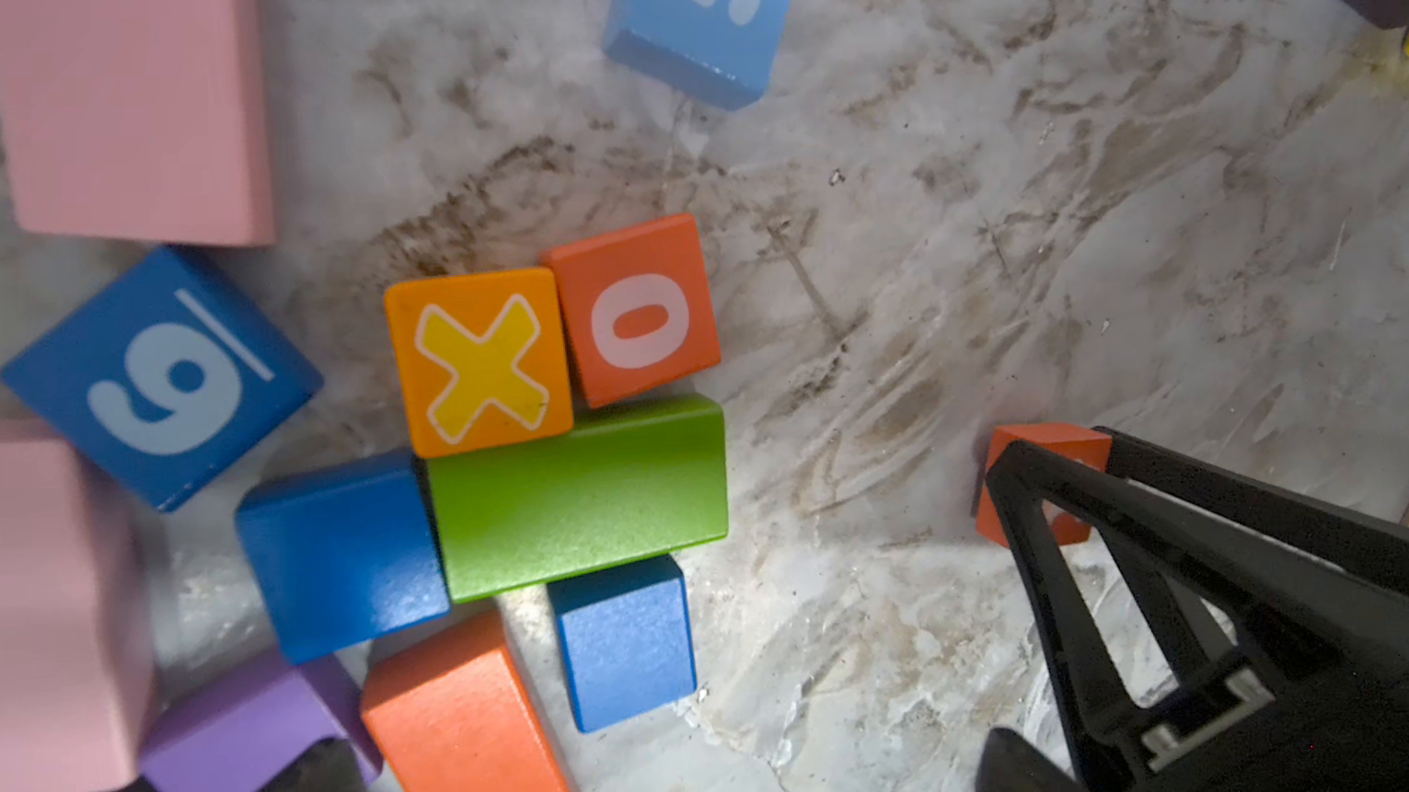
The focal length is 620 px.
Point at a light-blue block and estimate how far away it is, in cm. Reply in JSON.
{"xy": [620, 609], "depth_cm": 13.3}
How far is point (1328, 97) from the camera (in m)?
0.195
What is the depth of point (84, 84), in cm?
8.6
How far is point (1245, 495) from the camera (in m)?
0.148
